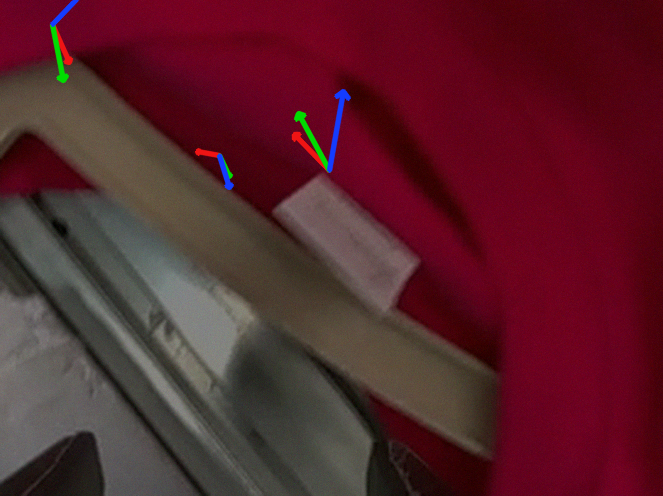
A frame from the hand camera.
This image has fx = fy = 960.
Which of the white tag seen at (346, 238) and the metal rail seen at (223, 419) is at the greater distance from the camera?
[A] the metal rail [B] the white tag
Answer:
A
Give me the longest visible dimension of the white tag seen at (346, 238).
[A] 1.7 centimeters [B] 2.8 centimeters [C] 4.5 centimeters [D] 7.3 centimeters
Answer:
B
